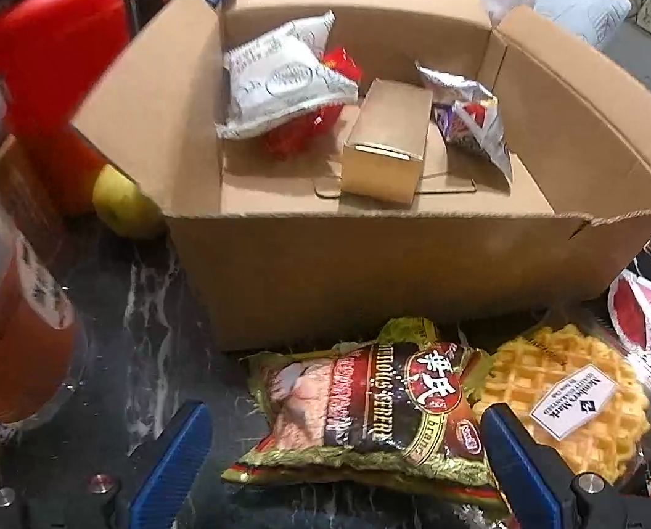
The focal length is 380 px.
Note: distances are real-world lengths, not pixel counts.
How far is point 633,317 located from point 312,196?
0.225 meters

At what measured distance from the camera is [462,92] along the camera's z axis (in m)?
0.260

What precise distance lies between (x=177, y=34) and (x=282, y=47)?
0.068m

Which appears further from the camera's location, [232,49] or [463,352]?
[232,49]

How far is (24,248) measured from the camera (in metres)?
0.122

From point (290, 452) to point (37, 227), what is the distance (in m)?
0.182

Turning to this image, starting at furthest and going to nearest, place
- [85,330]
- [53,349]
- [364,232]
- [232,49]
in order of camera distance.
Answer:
[232,49] → [85,330] → [53,349] → [364,232]

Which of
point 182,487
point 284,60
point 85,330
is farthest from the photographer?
point 284,60

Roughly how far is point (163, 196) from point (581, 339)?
0.587ft

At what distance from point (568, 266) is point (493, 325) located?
0.054 m

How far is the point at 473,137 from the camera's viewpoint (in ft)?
0.765

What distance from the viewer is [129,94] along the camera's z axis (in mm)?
104

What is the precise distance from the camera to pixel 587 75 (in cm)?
18.9

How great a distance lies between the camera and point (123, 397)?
152 millimetres

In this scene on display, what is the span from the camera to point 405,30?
27.3 cm

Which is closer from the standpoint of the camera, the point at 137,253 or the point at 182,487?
the point at 182,487

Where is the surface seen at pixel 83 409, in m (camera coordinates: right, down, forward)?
(-0.118, 0.066, 0.146)

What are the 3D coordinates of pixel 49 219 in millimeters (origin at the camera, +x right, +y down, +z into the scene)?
(-163, -31, 179)

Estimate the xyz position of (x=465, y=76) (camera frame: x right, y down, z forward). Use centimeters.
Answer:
(13.0, -18.2, 31.1)

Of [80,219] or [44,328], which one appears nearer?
[44,328]

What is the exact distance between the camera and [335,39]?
272mm

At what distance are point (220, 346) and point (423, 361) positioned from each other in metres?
0.093

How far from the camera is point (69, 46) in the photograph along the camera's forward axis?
138 millimetres
